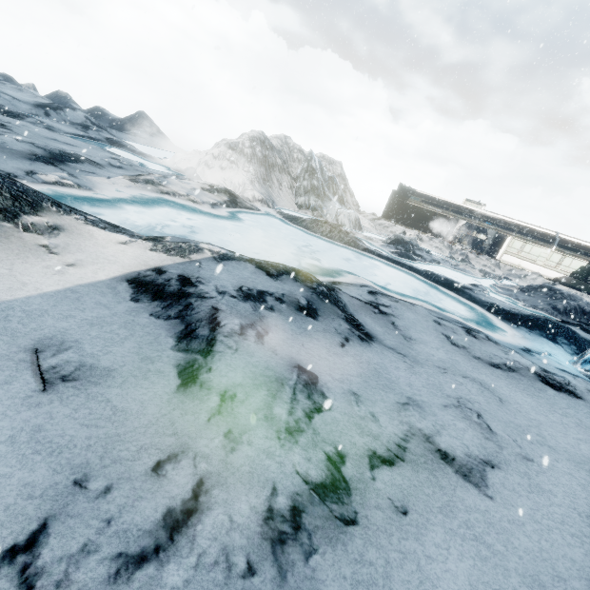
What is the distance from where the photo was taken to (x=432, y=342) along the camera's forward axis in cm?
789

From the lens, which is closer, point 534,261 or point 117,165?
point 117,165

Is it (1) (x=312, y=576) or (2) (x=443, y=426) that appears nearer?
(1) (x=312, y=576)

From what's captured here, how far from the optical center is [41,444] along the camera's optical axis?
2.66m

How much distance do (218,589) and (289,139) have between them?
117 ft

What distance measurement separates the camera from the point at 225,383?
376 cm

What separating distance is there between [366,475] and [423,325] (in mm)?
6204

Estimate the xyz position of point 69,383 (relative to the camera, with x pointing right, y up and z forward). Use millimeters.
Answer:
(-2424, -948, 3258)

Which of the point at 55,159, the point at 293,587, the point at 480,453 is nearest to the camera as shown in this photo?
the point at 293,587

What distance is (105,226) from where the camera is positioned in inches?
261

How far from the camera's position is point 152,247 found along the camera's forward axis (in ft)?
21.1

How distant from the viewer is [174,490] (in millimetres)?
2534

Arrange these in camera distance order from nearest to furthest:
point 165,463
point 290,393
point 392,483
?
point 165,463, point 392,483, point 290,393

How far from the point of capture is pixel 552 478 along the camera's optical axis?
4.38m

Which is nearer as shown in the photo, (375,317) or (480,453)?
(480,453)

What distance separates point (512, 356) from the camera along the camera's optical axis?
27.0 feet

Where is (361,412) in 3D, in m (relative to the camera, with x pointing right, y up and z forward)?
(0.90, -1.61, 4.16)

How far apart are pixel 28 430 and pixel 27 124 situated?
24901 millimetres

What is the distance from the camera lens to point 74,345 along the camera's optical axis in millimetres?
3707

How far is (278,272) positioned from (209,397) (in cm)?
405

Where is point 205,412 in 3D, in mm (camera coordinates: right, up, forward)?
(-989, -1292, 3333)

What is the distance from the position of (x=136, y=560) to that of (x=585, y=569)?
4.45 meters

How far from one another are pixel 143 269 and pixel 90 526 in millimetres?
4274
